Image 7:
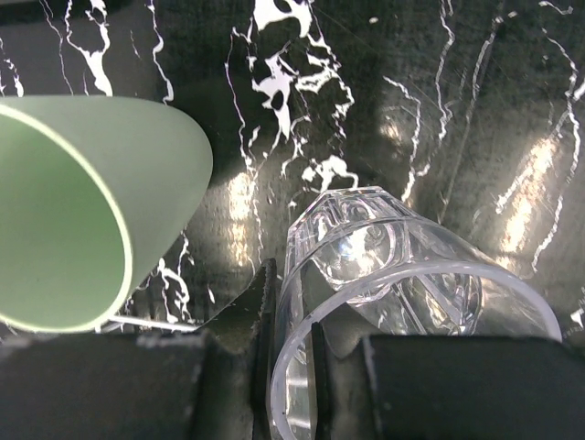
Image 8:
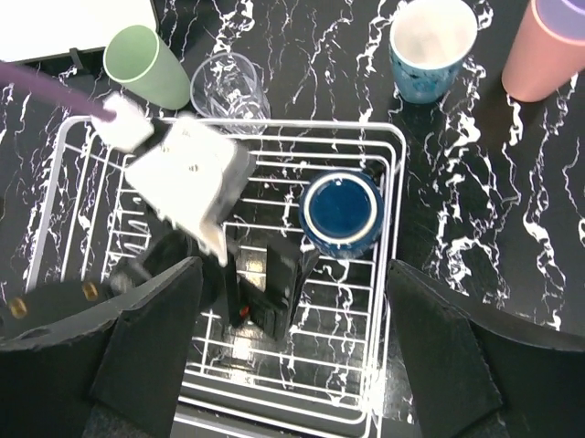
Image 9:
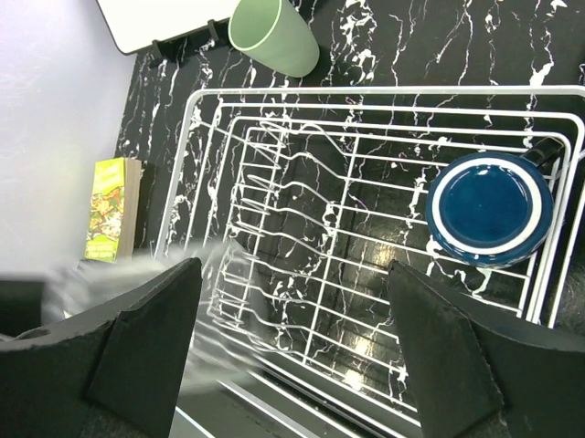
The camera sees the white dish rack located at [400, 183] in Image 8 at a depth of 0.394 m.
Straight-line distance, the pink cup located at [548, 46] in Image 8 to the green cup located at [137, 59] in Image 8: 0.469 m.
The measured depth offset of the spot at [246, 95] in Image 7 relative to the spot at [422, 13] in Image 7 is 0.025 m.
